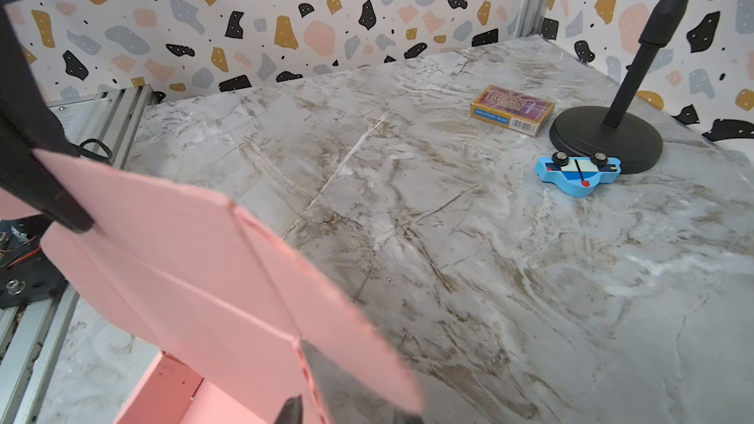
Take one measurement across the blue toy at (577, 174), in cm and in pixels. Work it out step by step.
Real size ≈ 4.2 cm
Edges: (577, 196), (578, 157)
Size in the image = √((578 − 577)² + (196 − 157)²) = 39 px
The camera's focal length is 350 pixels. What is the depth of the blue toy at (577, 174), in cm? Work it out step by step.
Distance = focal length × real size ÷ size in the image = 350 × 4.2 ÷ 39 = 37.7 cm
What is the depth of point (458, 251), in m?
0.327
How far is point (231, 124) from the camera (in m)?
0.507
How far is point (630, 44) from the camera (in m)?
0.512
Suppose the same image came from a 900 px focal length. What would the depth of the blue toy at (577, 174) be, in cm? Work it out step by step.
Distance = focal length × real size ÷ size in the image = 900 × 4.2 ÷ 39 = 96.9 cm
